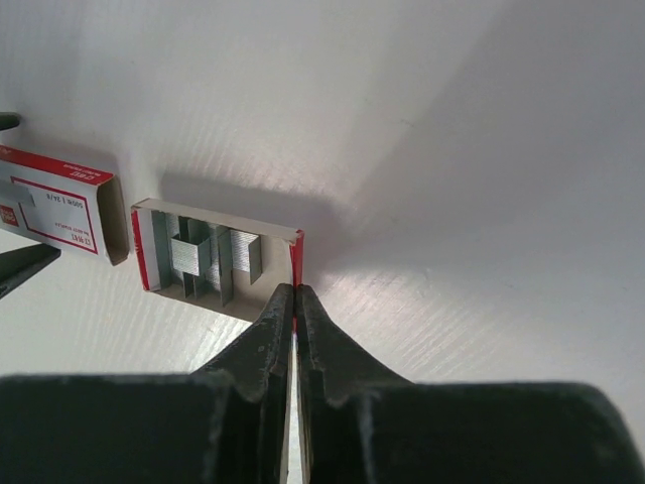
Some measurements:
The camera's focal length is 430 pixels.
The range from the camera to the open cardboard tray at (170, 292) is 16.8 centimeters.
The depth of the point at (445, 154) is 12.5 centimeters.
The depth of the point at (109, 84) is 15.2 centimeters.
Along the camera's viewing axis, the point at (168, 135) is 15.4 centimeters out.
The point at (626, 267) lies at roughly 12.2 centimeters from the camera.
